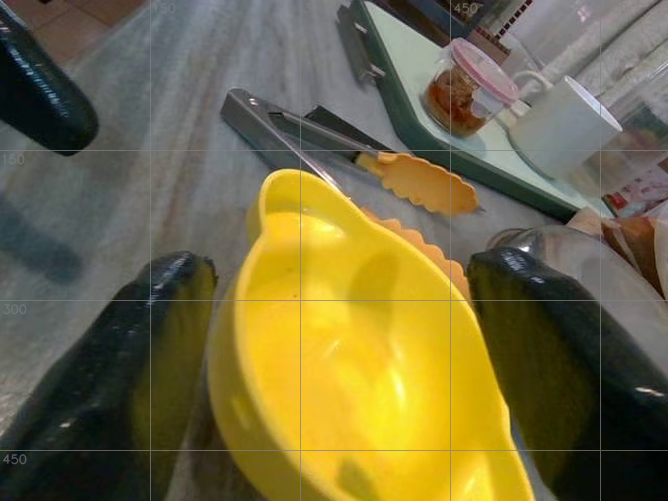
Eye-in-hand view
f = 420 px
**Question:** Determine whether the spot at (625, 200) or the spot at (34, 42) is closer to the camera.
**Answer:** the spot at (34, 42)

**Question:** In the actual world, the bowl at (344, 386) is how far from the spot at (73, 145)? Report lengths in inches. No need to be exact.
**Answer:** ~5 in

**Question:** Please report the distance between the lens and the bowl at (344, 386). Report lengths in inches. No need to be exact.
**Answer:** ~7 in

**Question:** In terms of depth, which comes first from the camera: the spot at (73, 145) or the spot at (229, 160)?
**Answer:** the spot at (73, 145)

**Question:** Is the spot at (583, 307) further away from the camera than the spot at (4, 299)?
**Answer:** no

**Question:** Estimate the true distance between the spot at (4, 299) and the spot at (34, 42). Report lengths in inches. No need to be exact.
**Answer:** ~3 in

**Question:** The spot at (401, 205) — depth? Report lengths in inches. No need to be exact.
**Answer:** ~12 in

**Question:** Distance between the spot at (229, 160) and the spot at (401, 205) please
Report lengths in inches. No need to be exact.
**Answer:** ~5 in

